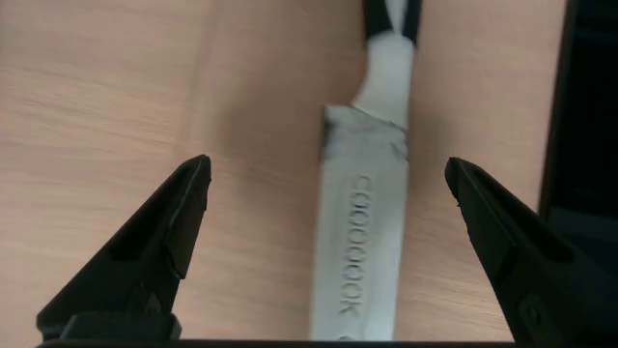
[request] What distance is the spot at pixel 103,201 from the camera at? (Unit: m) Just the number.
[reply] 0.185
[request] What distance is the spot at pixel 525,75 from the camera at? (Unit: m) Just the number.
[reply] 0.190
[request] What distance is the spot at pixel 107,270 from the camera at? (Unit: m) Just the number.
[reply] 0.071
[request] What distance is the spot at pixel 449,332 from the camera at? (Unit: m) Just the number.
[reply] 0.173
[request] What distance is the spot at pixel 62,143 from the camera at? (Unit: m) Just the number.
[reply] 0.190
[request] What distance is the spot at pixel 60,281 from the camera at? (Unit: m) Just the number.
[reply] 0.179
